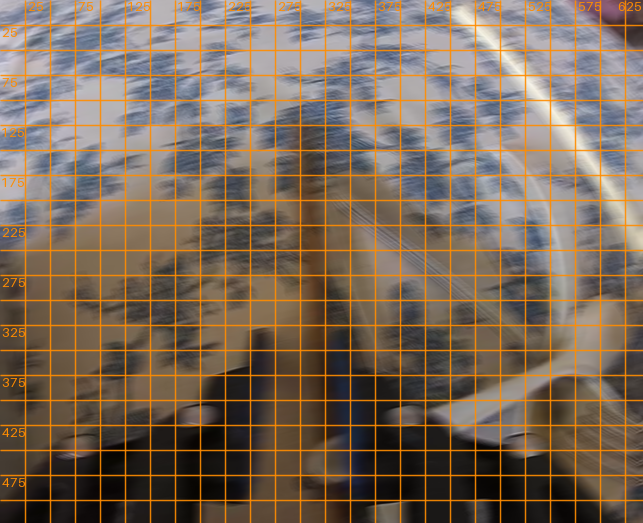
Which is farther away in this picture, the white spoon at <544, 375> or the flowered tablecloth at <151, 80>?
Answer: flowered tablecloth
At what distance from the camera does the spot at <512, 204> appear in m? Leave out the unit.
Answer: 0.170
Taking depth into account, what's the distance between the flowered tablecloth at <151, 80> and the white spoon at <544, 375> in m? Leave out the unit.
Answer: 0.244
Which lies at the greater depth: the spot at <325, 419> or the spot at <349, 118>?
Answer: spot at <349, 118>
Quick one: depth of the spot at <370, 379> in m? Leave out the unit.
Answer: 0.097
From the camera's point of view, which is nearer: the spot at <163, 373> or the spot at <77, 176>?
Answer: spot at <163, 373>
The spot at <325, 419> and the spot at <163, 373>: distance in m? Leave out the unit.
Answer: 0.057
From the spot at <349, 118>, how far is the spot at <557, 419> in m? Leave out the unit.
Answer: 0.164
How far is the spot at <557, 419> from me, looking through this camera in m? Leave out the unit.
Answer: 0.115
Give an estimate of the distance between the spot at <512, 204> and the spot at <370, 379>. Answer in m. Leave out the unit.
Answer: 0.122
